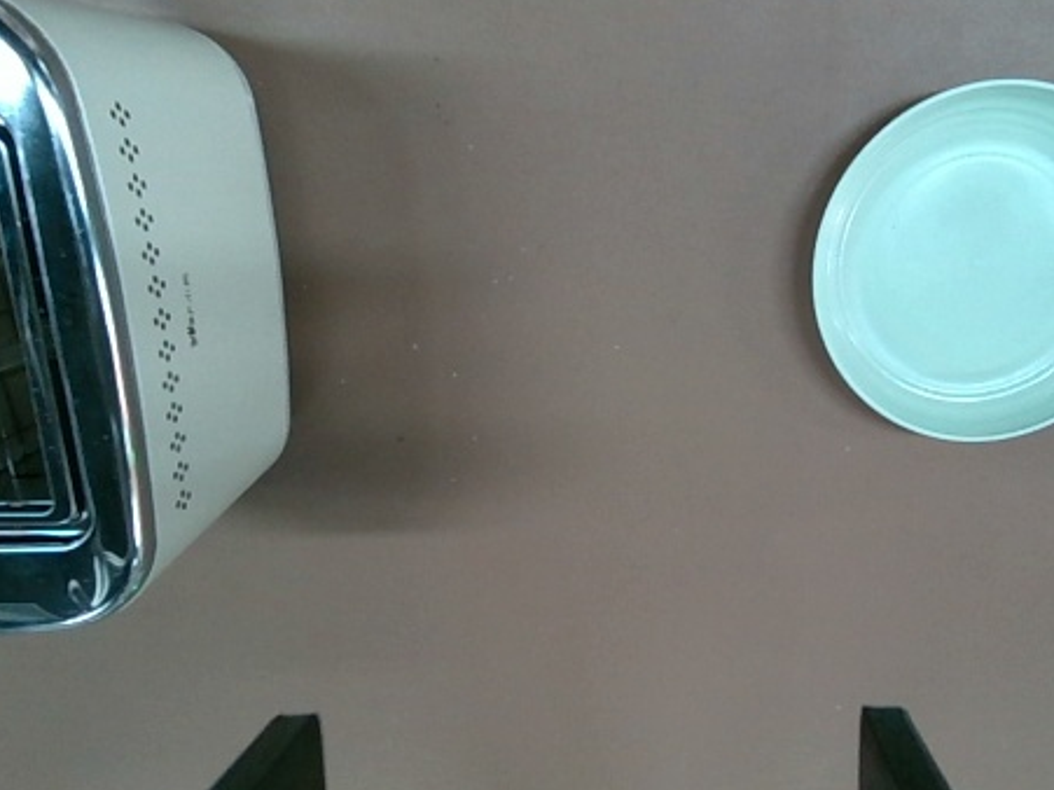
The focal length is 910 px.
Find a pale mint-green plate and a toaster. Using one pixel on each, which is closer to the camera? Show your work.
Pale mint-green plate: pixel (992, 255), depth ≈ 50.8 cm
Toaster: pixel (94, 356), depth ≈ 33.1 cm
Depths: 33.1 < 50.8
Closer: toaster
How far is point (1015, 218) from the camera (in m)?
0.50
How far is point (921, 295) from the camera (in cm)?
51.3
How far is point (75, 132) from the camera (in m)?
0.31
